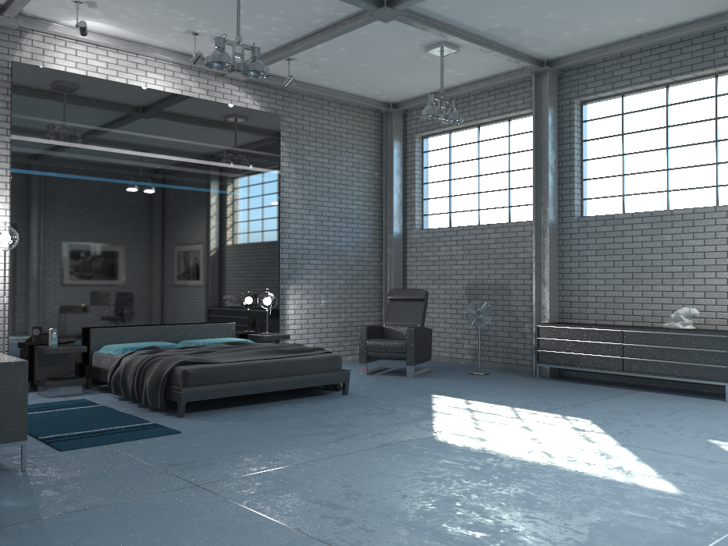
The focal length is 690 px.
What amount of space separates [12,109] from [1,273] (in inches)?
68.0

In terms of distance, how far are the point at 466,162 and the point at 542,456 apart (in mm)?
6326

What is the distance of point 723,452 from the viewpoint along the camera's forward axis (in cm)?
476

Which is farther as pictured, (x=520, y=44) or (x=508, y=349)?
(x=508, y=349)

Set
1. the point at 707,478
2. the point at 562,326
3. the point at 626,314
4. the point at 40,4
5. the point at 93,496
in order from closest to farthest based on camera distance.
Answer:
1. the point at 93,496
2. the point at 707,478
3. the point at 40,4
4. the point at 626,314
5. the point at 562,326

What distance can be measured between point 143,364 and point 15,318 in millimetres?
1821

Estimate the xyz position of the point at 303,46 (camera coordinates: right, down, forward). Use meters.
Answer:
(-0.69, -2.59, 7.92)

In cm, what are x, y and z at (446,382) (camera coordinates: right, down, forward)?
(98, 129, 816)

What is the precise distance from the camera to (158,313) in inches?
329

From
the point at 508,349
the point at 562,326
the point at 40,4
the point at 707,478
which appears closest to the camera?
the point at 707,478

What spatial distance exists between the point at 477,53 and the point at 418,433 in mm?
5108

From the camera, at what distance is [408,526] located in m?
3.31

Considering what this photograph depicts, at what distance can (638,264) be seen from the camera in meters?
8.05

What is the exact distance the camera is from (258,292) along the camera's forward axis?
30.5 feet

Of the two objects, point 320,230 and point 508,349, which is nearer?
point 508,349

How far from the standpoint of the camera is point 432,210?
1079cm

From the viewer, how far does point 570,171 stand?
8.74m

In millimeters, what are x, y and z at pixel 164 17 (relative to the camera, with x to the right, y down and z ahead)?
(-2131, -2727, 7394)

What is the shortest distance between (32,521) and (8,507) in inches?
12.2

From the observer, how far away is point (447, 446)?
4949 mm

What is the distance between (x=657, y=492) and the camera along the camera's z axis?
3853 mm

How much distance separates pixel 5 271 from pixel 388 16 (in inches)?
189

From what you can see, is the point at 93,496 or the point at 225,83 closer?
the point at 93,496
